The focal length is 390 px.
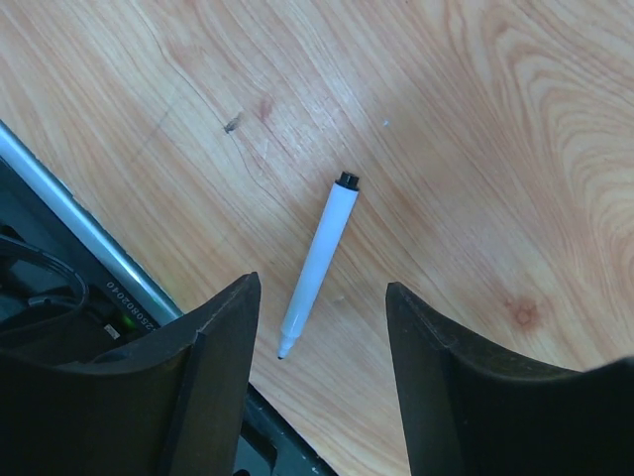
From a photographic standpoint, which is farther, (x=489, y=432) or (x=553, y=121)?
(x=553, y=121)

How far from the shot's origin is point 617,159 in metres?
0.138

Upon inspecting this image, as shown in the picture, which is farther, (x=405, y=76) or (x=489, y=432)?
(x=405, y=76)

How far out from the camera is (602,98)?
0.134 meters

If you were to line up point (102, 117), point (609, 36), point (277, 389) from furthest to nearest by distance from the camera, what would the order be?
point (277, 389) → point (102, 117) → point (609, 36)

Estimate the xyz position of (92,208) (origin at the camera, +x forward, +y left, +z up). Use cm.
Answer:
(16.8, 10.1, 1.4)

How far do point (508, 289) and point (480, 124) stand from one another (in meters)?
0.066

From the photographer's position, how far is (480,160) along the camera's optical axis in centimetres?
14.4

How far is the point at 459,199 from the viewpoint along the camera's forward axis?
0.487ft

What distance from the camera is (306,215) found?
0.157 m

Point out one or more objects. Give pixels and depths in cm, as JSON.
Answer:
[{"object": "wooden table", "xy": [475, 149], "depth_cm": 14.3}, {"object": "white pen", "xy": [319, 266], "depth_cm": 15.5}]

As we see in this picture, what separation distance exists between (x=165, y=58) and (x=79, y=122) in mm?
47

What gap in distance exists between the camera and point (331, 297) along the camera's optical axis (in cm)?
16.4

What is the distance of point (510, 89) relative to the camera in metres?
0.137

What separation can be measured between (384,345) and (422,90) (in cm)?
10.4

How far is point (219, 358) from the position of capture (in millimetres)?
101

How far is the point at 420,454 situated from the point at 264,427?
0.108m

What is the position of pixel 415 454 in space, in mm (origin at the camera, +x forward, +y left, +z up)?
(103, -25, -57)
